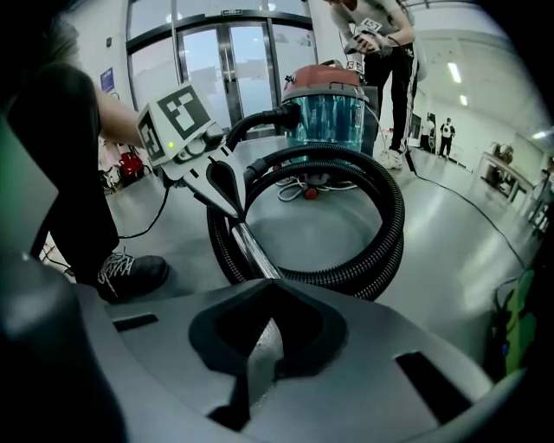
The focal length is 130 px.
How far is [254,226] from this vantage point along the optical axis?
13.86 inches

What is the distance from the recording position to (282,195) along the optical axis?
18.44 inches

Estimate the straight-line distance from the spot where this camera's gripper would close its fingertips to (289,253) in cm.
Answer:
17.3

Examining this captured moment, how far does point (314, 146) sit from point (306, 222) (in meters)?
0.205

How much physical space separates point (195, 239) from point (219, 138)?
0.291m

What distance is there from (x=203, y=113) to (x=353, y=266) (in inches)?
10.79

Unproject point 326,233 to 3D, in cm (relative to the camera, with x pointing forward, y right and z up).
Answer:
(30.3, 13.0, -4.4)

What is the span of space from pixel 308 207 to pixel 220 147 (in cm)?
30.1

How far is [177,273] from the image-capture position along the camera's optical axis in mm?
245

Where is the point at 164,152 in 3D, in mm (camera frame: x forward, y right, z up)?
(104, -114, 65)

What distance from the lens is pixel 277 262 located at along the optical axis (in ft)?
0.839

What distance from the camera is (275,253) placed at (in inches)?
10.78

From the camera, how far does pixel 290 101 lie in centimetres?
34.3

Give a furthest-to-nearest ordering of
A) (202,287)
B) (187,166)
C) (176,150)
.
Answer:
(202,287), (187,166), (176,150)

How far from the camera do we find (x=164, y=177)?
151mm

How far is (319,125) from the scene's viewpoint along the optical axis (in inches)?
13.69

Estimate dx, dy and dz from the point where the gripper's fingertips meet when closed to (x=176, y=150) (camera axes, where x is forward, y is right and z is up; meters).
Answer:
(0.004, -0.096, 0.121)

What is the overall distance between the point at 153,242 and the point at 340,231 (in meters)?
0.558

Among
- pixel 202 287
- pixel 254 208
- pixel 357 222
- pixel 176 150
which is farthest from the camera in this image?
pixel 254 208

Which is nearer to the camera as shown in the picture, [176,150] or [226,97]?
[176,150]

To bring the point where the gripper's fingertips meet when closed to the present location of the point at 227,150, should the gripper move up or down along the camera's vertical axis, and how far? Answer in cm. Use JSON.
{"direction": "up", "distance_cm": 15.3}

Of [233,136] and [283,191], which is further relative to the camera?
[283,191]

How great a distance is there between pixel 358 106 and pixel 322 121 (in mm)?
127

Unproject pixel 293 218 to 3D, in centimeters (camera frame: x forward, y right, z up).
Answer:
(36.2, 5.7, -0.9)

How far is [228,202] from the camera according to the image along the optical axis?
18.0 centimetres

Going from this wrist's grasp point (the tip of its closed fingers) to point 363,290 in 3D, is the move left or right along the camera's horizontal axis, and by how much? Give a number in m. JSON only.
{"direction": "right", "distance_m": 0.131}

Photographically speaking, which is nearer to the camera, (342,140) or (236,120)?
(342,140)
